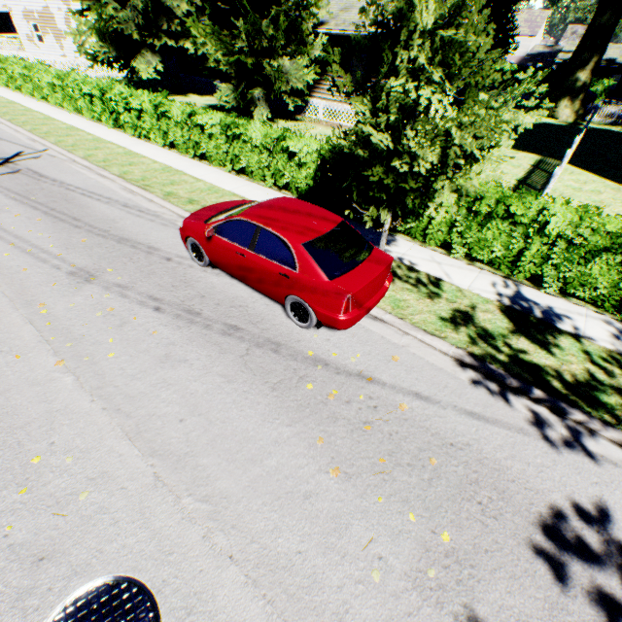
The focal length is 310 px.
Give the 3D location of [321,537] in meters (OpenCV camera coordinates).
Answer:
(0.11, 2.51, 3.44)

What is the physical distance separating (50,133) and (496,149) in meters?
18.3

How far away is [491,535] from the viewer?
3562 mm

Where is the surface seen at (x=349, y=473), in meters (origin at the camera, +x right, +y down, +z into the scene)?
(0.49, 2.08, 3.97)

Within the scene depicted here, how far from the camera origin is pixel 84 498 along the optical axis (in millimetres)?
3586

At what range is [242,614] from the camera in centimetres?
295

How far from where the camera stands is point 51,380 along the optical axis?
4.72 meters

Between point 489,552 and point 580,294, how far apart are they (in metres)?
5.75

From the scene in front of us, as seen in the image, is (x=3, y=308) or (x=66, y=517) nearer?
(x=66, y=517)

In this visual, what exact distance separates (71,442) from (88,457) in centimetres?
36

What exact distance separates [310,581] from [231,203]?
23.1 feet

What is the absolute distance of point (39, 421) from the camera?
4.23m

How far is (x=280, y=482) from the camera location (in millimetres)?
3842

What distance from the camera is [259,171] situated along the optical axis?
10.7 meters

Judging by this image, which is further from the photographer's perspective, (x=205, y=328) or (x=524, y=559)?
(x=205, y=328)

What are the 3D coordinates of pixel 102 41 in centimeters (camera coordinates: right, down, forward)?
(-1264, -1635, 1886)

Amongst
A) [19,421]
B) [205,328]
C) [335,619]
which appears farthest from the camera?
[205,328]

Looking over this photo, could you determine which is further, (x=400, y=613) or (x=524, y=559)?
(x=524, y=559)

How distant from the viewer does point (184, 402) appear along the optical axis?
4574 millimetres

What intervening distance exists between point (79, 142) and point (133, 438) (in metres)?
15.1

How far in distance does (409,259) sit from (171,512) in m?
6.93

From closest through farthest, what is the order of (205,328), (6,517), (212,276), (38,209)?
1. (6,517)
2. (205,328)
3. (212,276)
4. (38,209)

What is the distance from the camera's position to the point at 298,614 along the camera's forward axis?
2.97 metres
